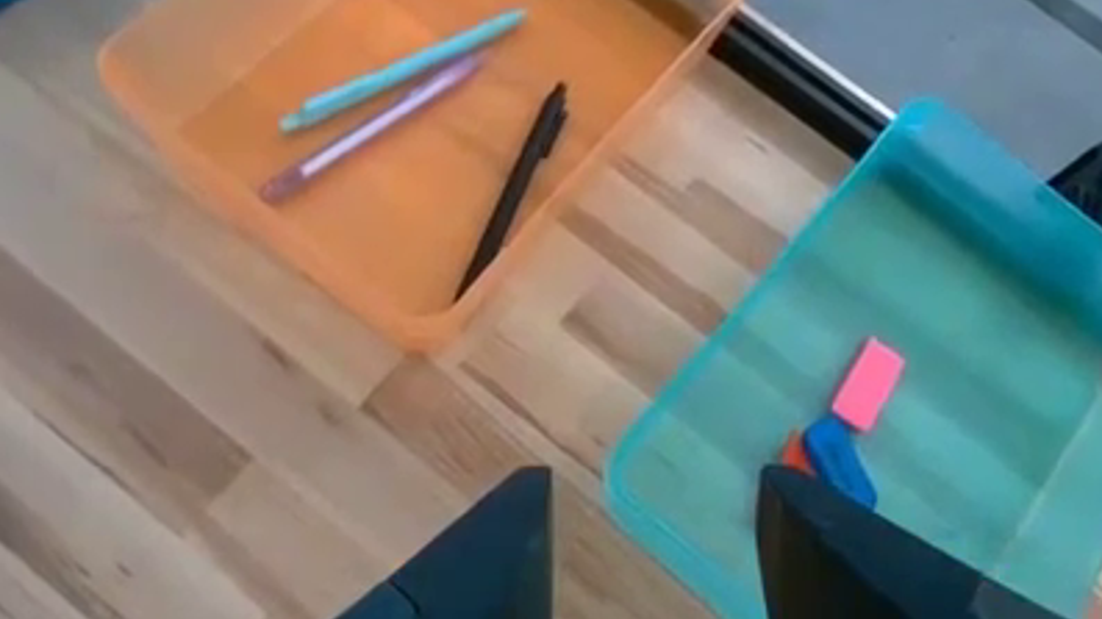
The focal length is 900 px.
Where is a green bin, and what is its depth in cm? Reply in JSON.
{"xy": [931, 414], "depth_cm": 45.2}
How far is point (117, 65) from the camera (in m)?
0.38
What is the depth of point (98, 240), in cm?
41.1
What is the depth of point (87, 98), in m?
0.43
